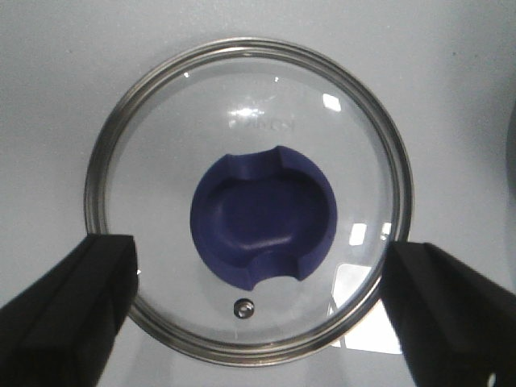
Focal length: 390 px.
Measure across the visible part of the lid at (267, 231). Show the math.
Real size: about 17.7 cm
Edges: (180, 56), (324, 345)
Size in the image = sqrt((324 - 180)^2 + (345 - 56)^2) = 323 px
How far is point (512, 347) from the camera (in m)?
0.070
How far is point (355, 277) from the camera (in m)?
0.227
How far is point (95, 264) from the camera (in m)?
0.091
